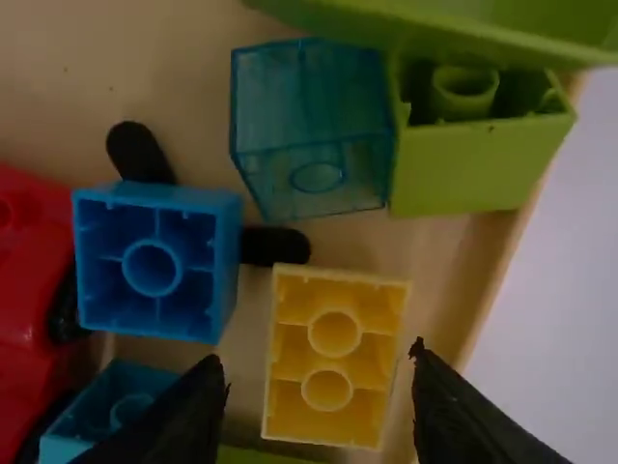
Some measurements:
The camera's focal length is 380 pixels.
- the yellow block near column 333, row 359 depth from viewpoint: 4 inches
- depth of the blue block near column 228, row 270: 4 inches
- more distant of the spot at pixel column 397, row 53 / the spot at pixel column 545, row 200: the spot at pixel column 545, row 200
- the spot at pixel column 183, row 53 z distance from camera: 4 inches
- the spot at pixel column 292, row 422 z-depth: 4 inches
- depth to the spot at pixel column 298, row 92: 3 inches
